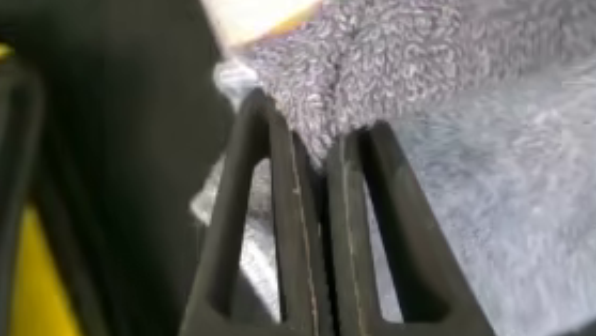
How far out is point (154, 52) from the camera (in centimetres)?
20.2

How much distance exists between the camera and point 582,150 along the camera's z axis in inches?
7.05

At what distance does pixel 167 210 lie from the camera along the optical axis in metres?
0.213

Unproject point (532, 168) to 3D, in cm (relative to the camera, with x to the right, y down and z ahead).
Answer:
(5.8, 0.0, 17.8)

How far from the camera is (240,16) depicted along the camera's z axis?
18.2 centimetres

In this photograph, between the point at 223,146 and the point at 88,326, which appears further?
the point at 223,146

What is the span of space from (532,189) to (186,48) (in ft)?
0.338

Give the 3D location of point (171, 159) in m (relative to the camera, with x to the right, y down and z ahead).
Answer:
(-0.039, -0.003, 0.210)

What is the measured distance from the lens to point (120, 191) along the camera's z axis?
211 millimetres

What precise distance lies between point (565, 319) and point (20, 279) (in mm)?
151

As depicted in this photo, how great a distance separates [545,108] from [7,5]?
0.502 feet

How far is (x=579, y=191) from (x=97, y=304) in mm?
132

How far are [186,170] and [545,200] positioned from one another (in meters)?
0.101

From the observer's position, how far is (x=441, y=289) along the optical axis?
86mm

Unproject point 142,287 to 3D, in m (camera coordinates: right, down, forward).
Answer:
(-0.050, 0.038, 0.218)

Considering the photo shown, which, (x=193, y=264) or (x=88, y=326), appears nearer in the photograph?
(x=88, y=326)

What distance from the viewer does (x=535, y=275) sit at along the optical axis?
191mm

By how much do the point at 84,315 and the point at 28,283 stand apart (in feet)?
0.058

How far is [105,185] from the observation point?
0.211m

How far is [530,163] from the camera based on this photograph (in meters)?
0.177
